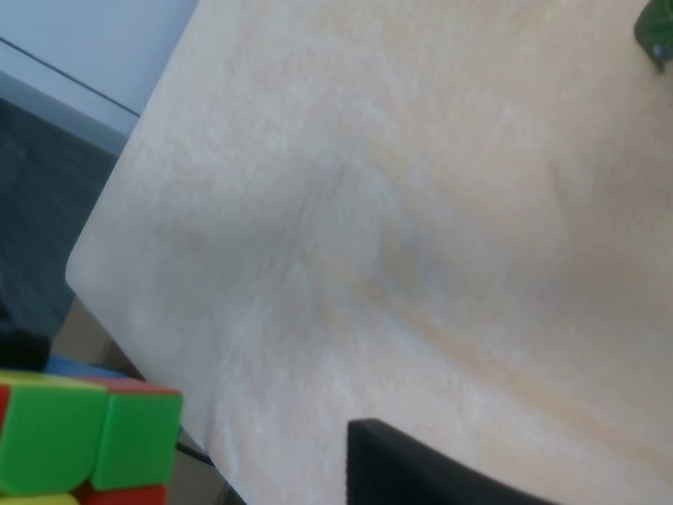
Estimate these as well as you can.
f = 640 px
Judging by eye, the point at column 565, row 295 is 27.7 cm from the camera.
The range from the camera to the point at column 592, row 185 is 27.9 cm.
The 3D distance between the point at column 592, row 185 and the point at column 574, row 308 comes to 5.4 cm.
The point at column 574, row 308 has a depth from the camera of 27.5 cm.
